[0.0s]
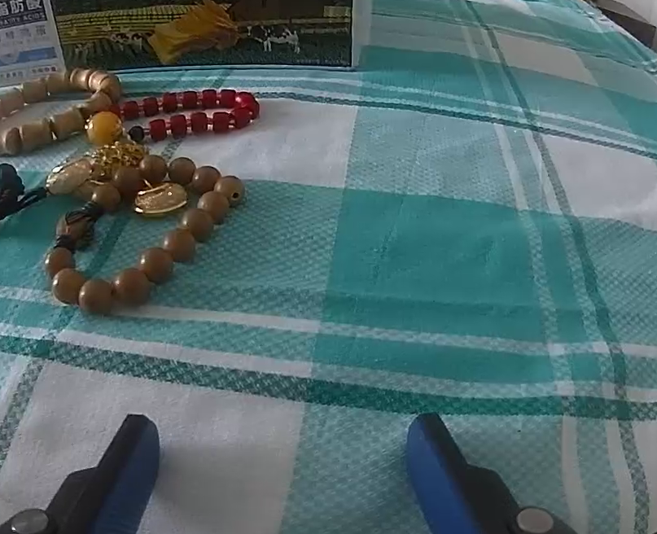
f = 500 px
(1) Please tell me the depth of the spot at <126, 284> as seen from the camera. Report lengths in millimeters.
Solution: 145
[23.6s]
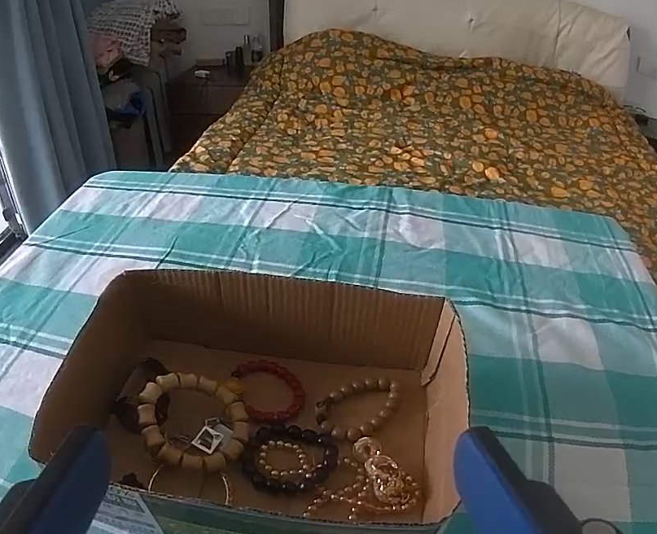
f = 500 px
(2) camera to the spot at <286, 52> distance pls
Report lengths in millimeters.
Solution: 2064
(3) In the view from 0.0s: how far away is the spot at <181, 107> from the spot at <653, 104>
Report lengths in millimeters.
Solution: 335
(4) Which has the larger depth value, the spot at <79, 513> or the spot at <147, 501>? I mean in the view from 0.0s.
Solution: spot at <147, 501>
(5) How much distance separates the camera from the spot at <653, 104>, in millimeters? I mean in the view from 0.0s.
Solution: 309
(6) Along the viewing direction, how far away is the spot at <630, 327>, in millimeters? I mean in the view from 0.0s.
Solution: 153
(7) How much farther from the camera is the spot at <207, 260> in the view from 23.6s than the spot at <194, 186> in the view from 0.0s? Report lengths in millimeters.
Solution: 404
